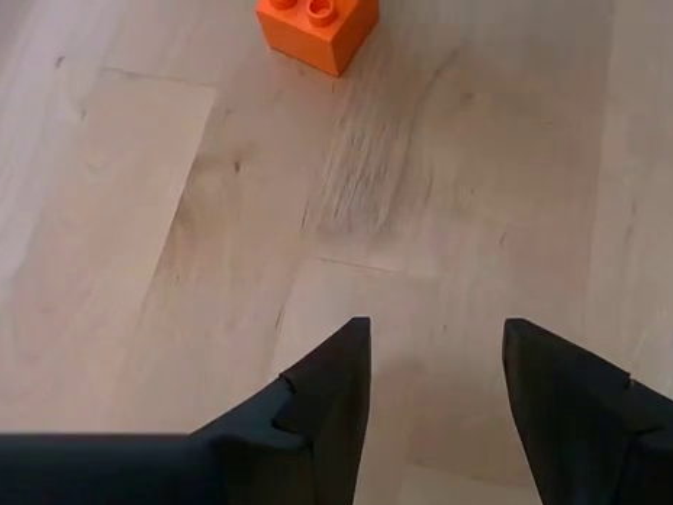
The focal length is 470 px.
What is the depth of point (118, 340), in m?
0.150
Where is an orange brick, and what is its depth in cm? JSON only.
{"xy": [318, 29], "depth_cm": 15.7}
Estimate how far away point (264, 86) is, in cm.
17.4
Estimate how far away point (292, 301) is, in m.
0.152
